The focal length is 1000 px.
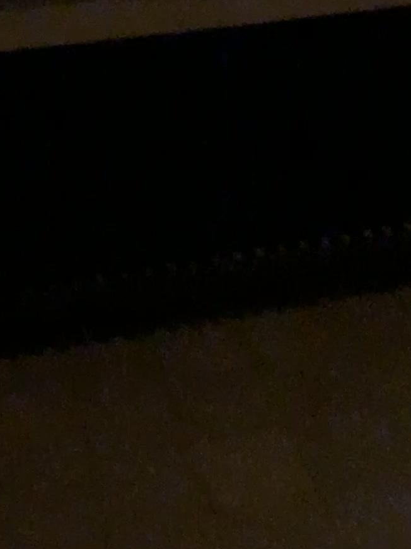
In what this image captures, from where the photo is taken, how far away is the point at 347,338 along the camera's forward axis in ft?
7.50

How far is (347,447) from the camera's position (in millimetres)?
1970

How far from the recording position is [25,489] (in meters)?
1.90

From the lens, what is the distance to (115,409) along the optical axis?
2099 millimetres

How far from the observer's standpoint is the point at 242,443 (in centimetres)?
200

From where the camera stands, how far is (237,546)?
5.78 ft

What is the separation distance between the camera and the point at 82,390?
216 cm

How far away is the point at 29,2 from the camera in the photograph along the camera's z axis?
1644mm
